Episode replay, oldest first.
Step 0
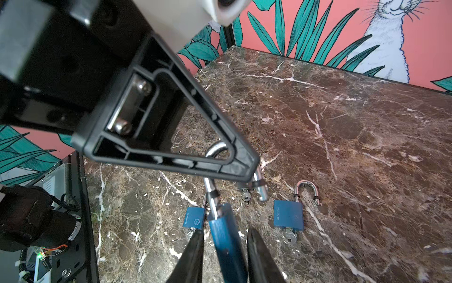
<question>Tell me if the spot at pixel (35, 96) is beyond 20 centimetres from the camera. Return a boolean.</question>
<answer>False</answer>
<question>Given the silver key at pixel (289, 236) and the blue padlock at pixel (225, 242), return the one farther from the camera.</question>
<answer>The silver key.</answer>
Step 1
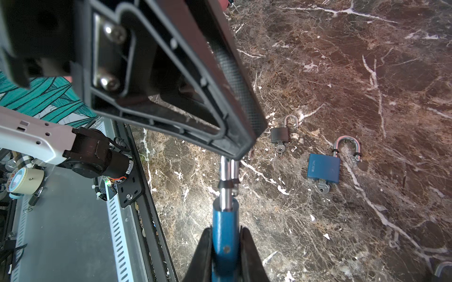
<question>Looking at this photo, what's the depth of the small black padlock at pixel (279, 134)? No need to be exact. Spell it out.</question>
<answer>Thirty-one centimetres.</answer>
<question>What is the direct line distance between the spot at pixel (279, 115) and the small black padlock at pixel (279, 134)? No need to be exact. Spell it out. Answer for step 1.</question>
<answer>Five centimetres.</answer>
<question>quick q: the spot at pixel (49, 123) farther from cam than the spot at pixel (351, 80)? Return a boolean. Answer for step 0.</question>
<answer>False</answer>
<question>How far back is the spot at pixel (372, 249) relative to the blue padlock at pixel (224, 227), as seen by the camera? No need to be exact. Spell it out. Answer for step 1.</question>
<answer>Fourteen centimetres.</answer>
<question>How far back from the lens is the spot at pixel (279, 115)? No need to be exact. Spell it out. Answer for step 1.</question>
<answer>Thirty-four centimetres.</answer>
